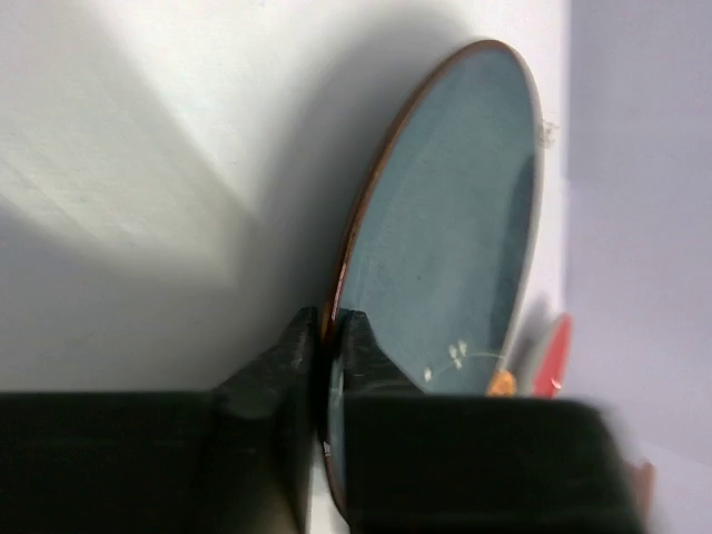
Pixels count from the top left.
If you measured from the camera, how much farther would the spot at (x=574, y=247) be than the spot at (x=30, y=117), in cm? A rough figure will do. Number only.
52
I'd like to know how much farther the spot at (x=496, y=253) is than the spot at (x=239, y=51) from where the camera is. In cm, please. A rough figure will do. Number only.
15
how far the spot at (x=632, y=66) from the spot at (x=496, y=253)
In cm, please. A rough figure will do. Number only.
26
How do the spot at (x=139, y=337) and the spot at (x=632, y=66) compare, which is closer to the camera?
spot at (x=139, y=337)
